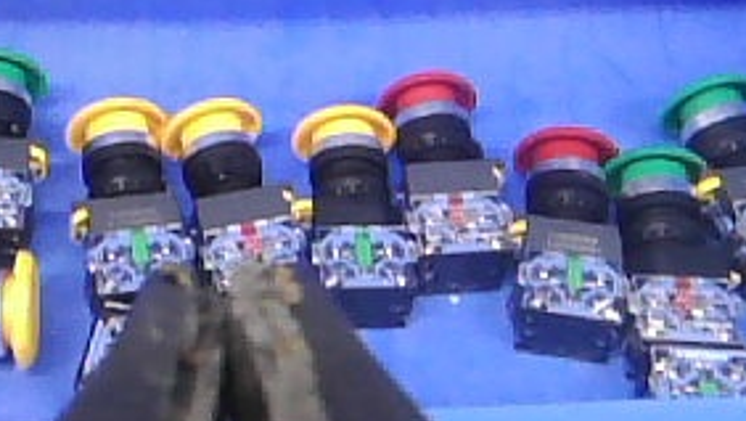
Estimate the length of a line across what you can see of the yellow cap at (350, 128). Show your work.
Physical span ≈ 3.8 cm
Edges: (291, 136), (393, 123)
Span in the image = √((393 − 291)² + (136 − 123)²) = 103 px
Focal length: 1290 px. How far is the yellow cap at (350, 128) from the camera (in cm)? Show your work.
Depth = focal length × physical span ÷ span in the image = 1290 × 3.8 ÷ 103 = 47.6 cm
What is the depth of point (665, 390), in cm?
41.0
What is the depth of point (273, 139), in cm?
50.4
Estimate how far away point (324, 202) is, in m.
0.454
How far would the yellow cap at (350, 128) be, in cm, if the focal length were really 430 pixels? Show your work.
Depth = focal length × physical span ÷ span in the image = 430 × 3.8 ÷ 103 = 15.9 cm
